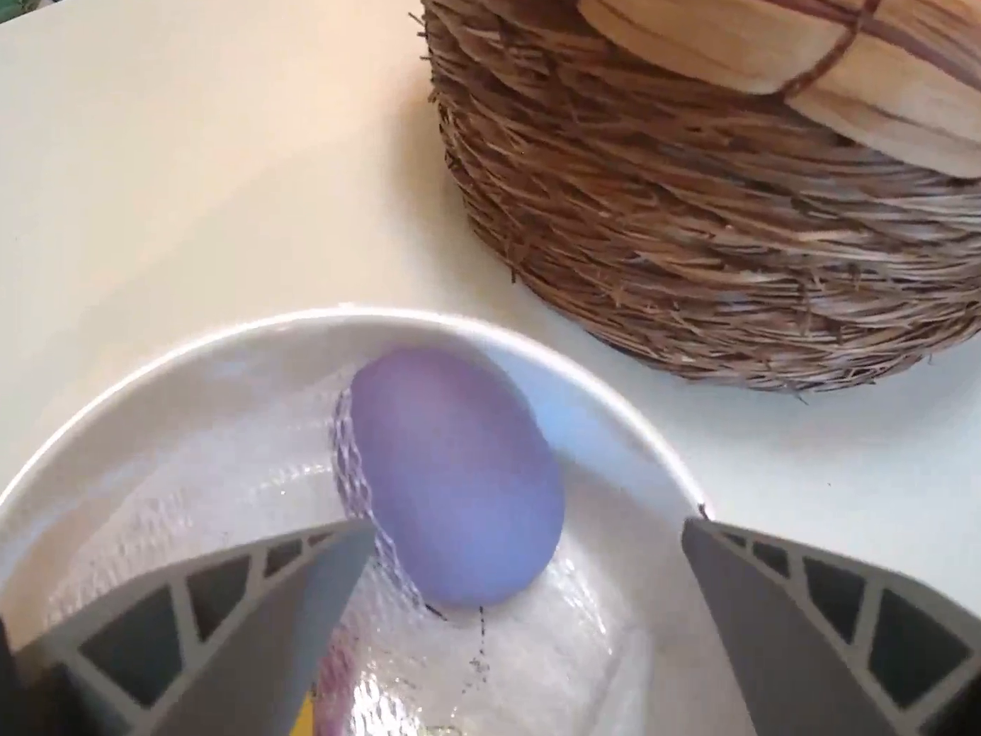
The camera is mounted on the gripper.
1. Planning a pinch grasp: is the matte purple egg at pixel (457, 463) narrower than the 2 cm finger gap? (Y/N)
N.
2. Camera distance of the basket, in cm? Just the number.
12.7
3. Can you estimate how long the matte purple egg at pixel (457, 463) is, in cm? Just the number.
5.1
